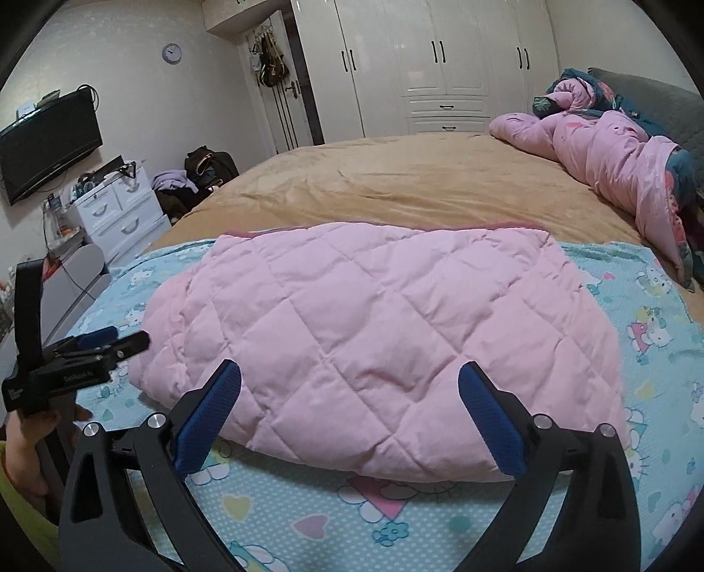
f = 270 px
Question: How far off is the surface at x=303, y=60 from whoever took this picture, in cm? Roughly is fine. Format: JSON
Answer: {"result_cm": 186}

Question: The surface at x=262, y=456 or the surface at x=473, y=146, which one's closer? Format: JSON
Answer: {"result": "surface at x=262, y=456"}

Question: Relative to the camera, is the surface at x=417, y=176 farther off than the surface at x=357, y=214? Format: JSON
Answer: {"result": true}

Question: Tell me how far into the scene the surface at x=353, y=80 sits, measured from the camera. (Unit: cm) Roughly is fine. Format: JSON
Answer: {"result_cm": 188}

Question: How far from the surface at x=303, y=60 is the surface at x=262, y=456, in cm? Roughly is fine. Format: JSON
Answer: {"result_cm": 289}

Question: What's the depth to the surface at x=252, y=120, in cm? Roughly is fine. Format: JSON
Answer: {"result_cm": 268}

